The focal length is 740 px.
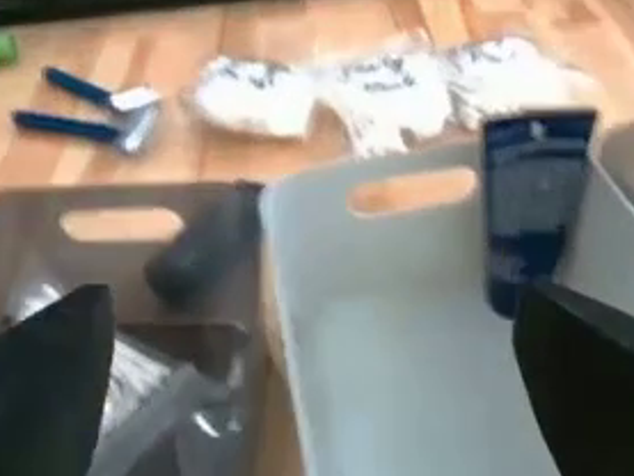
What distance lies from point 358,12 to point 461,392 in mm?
380

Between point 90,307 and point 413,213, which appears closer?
point 90,307

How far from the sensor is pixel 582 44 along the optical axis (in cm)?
54.2

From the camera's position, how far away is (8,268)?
333 millimetres

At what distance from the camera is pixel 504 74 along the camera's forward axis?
47.6cm

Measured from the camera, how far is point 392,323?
0.356 m

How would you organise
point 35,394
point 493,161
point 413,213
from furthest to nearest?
point 413,213 → point 493,161 → point 35,394

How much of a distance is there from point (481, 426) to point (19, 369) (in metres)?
0.265

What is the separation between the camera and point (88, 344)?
0.305 ft

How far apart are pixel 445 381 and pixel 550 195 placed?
0.091m

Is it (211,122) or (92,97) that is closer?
(211,122)

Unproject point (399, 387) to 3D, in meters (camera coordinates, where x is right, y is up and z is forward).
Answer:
(0.035, -0.064, 0.331)

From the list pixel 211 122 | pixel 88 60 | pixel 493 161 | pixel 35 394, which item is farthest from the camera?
pixel 88 60

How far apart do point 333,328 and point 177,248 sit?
0.082 meters

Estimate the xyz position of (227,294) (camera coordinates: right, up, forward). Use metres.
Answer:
(-0.043, -0.026, 0.354)

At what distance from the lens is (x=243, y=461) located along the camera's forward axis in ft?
0.991

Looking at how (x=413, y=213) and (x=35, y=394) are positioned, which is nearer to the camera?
(x=35, y=394)

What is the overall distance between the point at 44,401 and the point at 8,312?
0.277m

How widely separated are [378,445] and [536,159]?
0.432ft

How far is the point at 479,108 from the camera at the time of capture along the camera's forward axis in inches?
18.23

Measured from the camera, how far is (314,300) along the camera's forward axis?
35.9 centimetres

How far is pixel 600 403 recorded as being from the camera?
0.089m

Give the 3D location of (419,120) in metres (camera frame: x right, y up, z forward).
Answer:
(0.061, 0.071, 0.453)
